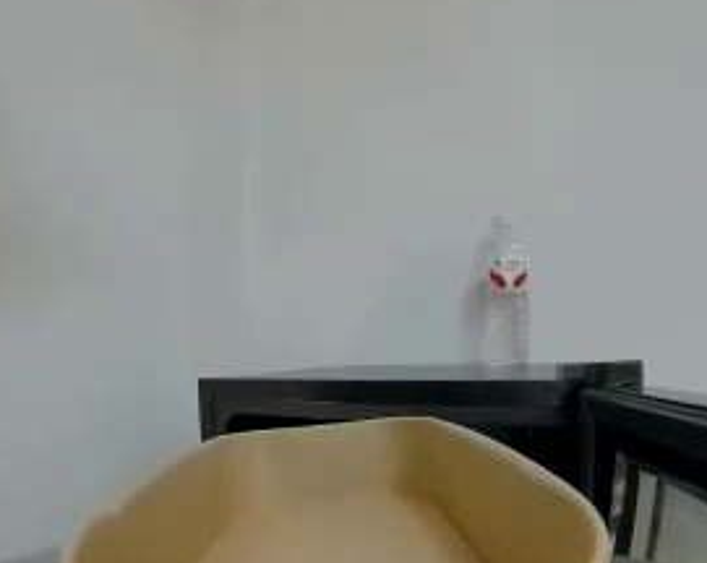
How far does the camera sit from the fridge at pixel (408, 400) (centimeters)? The camera is 29.3 centimeters from the fridge at pixel (408, 400).
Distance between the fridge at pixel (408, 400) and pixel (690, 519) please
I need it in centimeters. approx 20.3 centimeters
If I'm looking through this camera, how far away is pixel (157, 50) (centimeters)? The camera is 78.1 centimeters from pixel (157, 50).
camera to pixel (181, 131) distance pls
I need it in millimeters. It's roughly 827 millimeters from the lens.
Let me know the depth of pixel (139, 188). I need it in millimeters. About 710 millimeters from the camera.
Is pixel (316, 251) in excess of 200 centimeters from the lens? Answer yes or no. No
